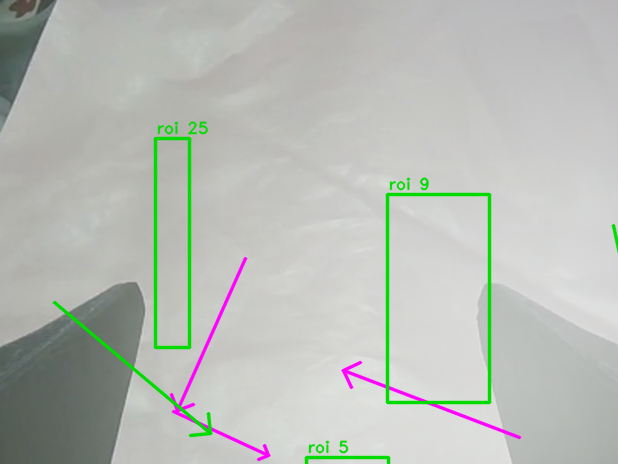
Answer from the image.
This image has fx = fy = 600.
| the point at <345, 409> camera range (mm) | 394 |
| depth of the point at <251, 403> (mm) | 415 |
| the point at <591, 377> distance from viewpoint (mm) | 89 |
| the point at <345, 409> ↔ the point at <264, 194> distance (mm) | 165 |
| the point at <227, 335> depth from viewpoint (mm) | 433 |
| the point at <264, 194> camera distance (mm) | 448 |
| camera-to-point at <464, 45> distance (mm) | 424 |
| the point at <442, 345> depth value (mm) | 383 |
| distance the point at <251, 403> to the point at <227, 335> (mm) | 51 |
